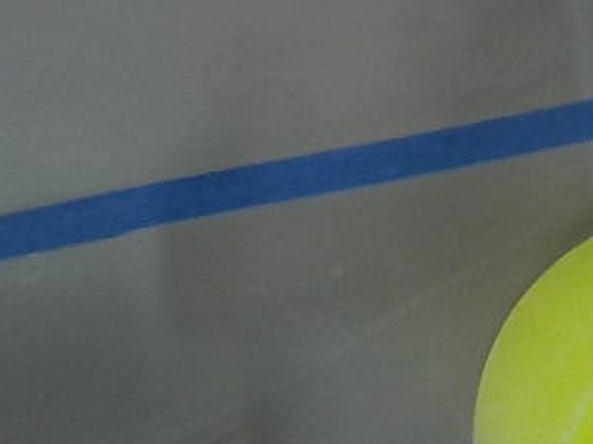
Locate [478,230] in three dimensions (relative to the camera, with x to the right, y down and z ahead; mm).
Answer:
(43, 2, 215)

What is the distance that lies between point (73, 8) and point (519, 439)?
0.135 meters

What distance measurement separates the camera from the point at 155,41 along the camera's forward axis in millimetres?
200

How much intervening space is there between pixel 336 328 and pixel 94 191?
0.065 m

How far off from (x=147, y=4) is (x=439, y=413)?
0.120 meters

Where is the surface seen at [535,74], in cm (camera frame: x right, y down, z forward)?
(5.6, -3.4, 20.8)

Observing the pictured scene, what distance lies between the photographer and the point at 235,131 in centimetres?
20.5

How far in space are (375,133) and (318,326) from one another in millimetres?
48

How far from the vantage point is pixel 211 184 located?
20.7 centimetres

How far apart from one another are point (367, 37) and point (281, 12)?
0.020m

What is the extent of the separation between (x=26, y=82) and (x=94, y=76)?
0.015 meters

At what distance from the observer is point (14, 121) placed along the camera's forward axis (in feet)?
0.660

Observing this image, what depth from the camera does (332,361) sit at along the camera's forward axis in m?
0.219

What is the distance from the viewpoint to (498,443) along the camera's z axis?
20.7 cm

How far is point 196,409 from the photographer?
0.218 meters

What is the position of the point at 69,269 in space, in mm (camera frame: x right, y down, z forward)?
(-52, 11, 209)

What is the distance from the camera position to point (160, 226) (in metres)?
0.208

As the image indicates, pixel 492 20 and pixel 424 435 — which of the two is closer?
pixel 492 20

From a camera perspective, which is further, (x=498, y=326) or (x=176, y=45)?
(x=498, y=326)

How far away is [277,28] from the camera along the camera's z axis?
0.201 meters
